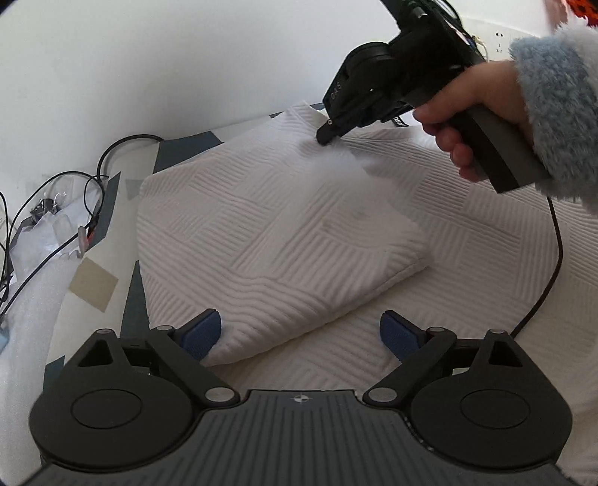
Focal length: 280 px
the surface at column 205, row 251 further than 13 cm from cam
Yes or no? yes
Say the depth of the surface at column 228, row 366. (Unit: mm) The depth is 162 mm.
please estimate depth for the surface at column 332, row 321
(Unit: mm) Maybe 173 mm.
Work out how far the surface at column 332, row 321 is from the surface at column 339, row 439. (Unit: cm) About 13 cm.
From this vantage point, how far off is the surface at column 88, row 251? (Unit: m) Looks like 0.27 m.
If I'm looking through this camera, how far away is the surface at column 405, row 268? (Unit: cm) The depth is 18 cm.
